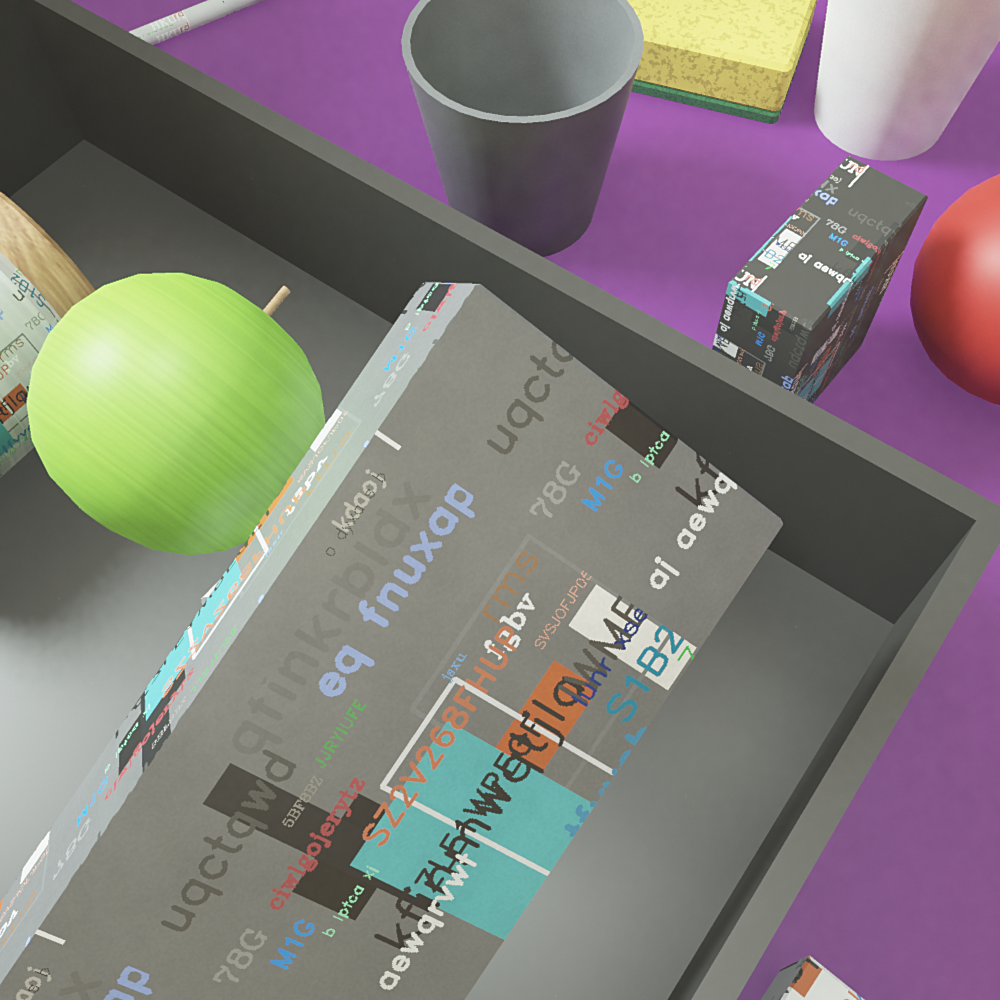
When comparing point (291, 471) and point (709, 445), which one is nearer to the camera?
point (291, 471)

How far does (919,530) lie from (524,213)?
0.614 feet

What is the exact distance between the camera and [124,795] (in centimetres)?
19.5

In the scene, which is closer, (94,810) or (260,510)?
(94,810)

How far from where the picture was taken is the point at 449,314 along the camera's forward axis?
19.9cm

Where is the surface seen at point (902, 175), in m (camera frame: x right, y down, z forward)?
(0.169, -0.136, 0.446)

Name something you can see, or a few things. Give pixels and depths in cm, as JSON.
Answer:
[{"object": "box", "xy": [819, 280], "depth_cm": 31.9}]

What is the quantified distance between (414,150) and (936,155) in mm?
222

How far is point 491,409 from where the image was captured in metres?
0.201

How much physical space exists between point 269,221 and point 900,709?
0.943 feet

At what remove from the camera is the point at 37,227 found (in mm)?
332

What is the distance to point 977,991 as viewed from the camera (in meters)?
0.295

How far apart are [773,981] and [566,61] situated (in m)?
0.331

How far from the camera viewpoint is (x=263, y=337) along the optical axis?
0.272 meters

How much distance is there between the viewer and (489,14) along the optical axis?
0.403 meters

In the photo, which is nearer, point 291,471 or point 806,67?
point 291,471

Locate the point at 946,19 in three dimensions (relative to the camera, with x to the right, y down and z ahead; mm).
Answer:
(160, -172, 381)

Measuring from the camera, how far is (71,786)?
0.325m
